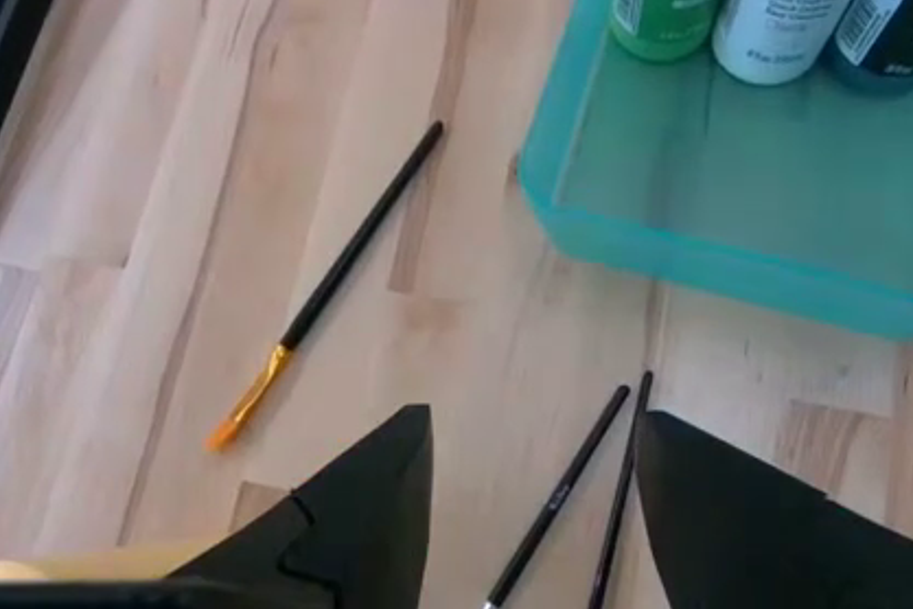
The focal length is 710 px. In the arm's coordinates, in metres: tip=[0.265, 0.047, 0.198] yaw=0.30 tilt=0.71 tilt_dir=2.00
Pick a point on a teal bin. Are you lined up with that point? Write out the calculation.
Teal bin: pixel (793, 220)
Where the gripper would land if lowered vertically: (549, 521)
Offset right in the image ≈ 0.112 m
Offset up in the image ≈ 0.126 m
Image right, in the arm's axes = (cos(yaw), sin(yaw)) = (cos(0.30), sin(0.30)) = (0.955, 0.296)
Image up, in the arm's axes = (-sin(yaw), cos(yaw)) = (-0.296, 0.955)
Move = offset right × image right + offset up × image up = 0.112 × (0.955, 0.296) + 0.126 × (-0.296, 0.955) = (0.070, 0.153) m
New position = tip + move = (0.265, 0.047) + (0.070, 0.153) = (0.335, 0.200) m
Distance to move = √(0.070² + 0.153²) = 0.168 m
Lined up (within 0.02 m)? 0.168 ≥ 0.02, so no
